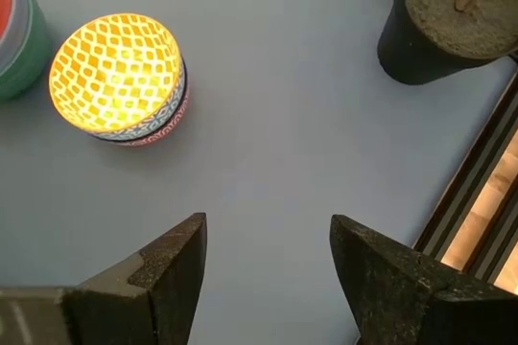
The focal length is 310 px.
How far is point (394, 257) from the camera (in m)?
0.072
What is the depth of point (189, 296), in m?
0.084
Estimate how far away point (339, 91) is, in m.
0.347
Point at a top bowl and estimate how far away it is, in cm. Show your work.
Location: (117, 63)
Edges: (58, 109), (171, 34)
Size in the image = sqrt((171 - 58)^2 + (109 - 34)^2) = 136 px
Real size: about 11.9 cm
Depth = focal length * real size / size in the image = 310 * 11.9 / 136 = 27.1 cm
